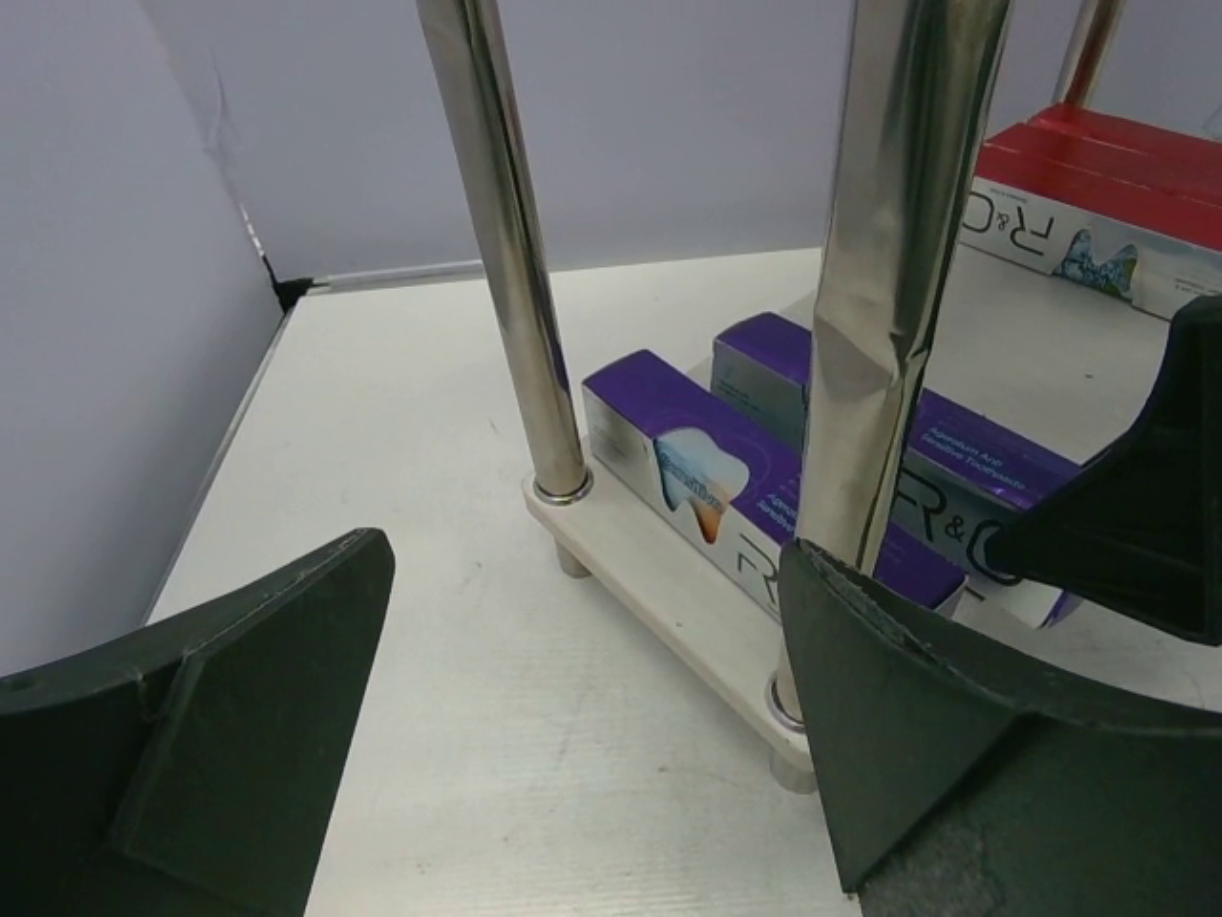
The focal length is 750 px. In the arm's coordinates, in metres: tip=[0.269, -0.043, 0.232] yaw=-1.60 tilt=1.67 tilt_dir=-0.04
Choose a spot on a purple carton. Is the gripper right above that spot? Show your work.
Purple carton: at (711, 472)
Where the gripper would land: (651, 890)
Offset right in the picture ≈ 0.036 m
Offset up in the picture ≈ 0.126 m
Picture right, in the arm's axes = (cos(yaw), sin(yaw)) = (cos(-1.60), sin(-1.60)) = (-0.029, -1.000)
Picture up, in the arm's axes = (-sin(yaw), cos(yaw)) = (1.000, -0.029)
Move = offset right × picture right + offset up × picture up = 0.036 × (-0.029, -1.000) + 0.126 × (1.000, -0.029) = (0.125, -0.040) m
Goal = tip + move = (0.269, -0.043) + (0.125, -0.040) = (0.394, -0.083) m
Distance to move = √(0.125² + (-0.040)²) = 0.131 m
Lined up (within 0.02 m)? 0.131 ≥ 0.02, so no
